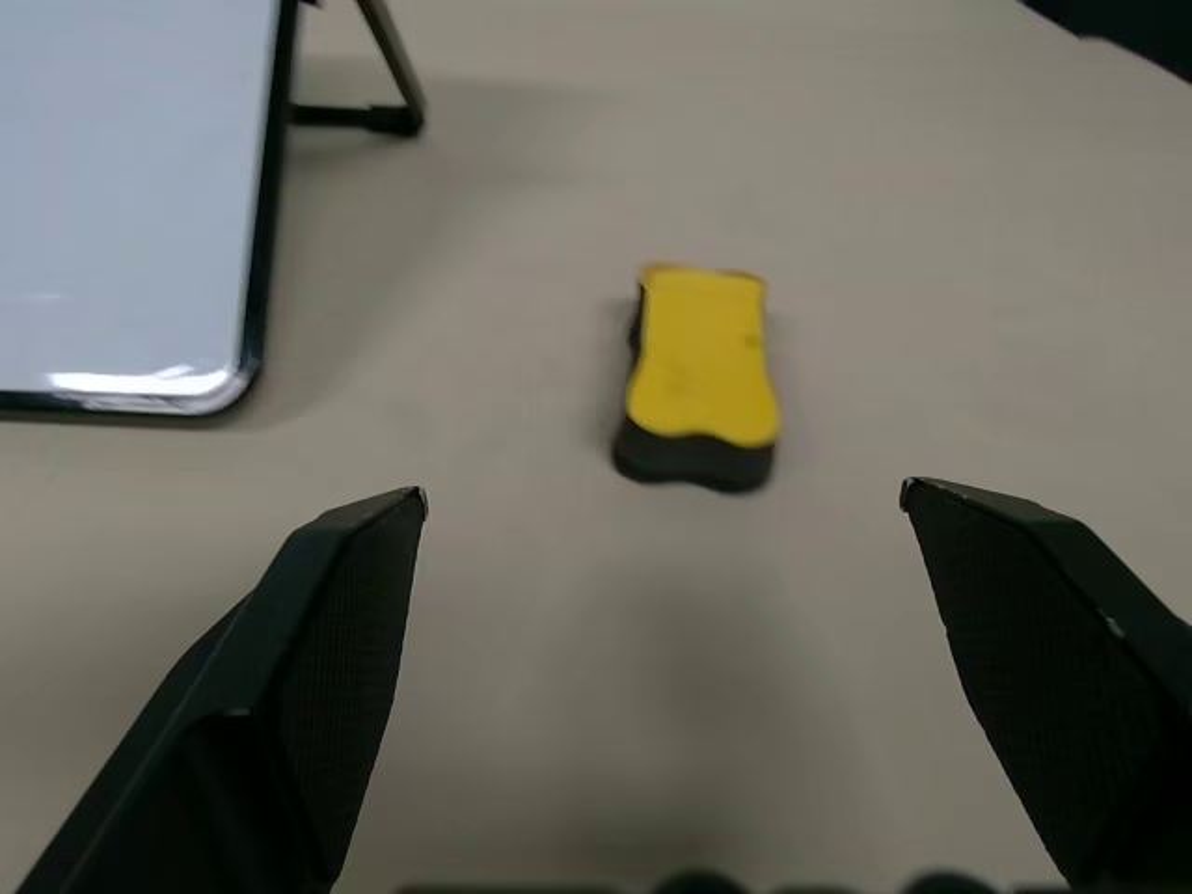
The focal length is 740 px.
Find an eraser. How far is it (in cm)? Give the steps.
Pixel: (697, 377)
Endpoints: (630, 370), (772, 387)
Apparent size = sqrt((772 - 630)^2 + (387 - 370)^2) = 143 px
Physical size ≈ 3.5 cm
Depth = focal length * physical size / apparent size = 740 * 3.5 / 143 = 18.1 cm
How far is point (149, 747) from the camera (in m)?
0.06
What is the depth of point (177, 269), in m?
0.17
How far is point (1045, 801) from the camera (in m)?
0.07
